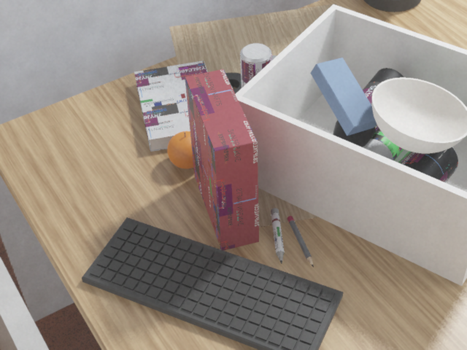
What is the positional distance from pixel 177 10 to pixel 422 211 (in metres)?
0.830

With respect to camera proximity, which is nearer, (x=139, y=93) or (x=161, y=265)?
(x=161, y=265)

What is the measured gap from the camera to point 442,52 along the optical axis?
1256 mm

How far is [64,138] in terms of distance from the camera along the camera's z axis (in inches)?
54.39

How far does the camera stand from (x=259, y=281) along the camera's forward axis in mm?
1123

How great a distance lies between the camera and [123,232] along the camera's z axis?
3.932 ft

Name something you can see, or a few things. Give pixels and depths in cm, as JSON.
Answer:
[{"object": "box", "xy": [224, 158], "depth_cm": 105.2}, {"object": "pencil", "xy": [300, 240], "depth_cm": 118.5}]

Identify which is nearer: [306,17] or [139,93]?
[139,93]

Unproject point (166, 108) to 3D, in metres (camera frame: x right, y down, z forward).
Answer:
(-0.120, -0.118, 1.385)

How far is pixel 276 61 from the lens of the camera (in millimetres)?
1236

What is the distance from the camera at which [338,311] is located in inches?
43.38

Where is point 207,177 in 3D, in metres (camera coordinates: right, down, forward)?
(-0.038, 0.004, 1.155)

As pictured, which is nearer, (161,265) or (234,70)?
(161,265)

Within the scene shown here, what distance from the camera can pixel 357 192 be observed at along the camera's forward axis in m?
1.136

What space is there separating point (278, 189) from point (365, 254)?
0.576 ft

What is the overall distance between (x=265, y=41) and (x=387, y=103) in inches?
16.51

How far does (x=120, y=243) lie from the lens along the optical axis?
118.2 centimetres

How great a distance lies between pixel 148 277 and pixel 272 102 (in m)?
0.355
